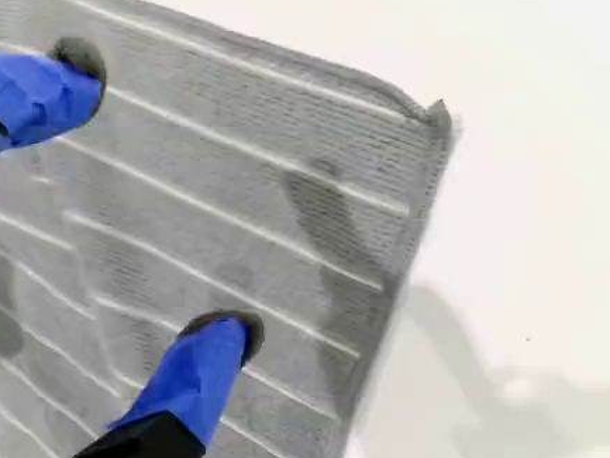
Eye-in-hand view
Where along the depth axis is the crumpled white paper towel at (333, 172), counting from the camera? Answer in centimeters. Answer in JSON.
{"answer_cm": null}
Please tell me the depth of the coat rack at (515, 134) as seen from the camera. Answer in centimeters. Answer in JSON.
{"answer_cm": null}
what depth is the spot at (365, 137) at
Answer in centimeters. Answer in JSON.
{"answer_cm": 17.9}
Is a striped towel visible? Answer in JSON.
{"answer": true}
